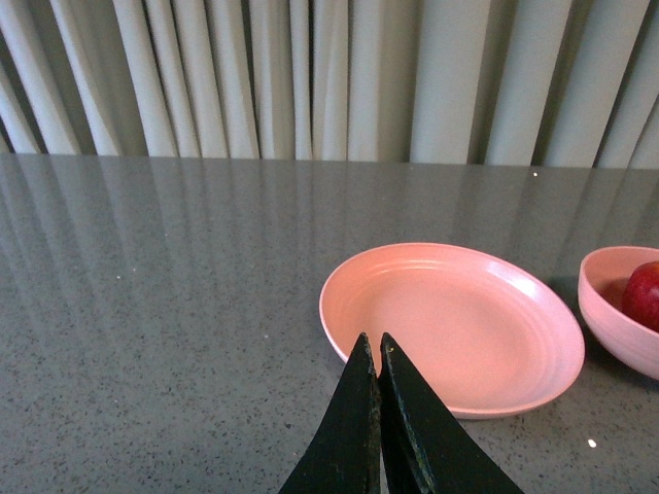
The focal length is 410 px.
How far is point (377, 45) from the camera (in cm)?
59.5
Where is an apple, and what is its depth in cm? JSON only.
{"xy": [642, 290], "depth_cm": 30.6}
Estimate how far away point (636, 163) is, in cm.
69.3
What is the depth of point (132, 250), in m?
0.434
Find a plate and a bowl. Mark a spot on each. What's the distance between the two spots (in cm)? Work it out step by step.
Plate: at (492, 340), depth ≈ 32.1 cm
Bowl: at (608, 268), depth ≈ 34.3 cm
Difference in the image plane ≈ 12.1 cm
Depth difference = 34.3 − 32.1 = 2.2 cm
Straight-line distance = √(difference in the image plane² + depth difference²) = √(12.1² + 2.2²) = 12.3 cm
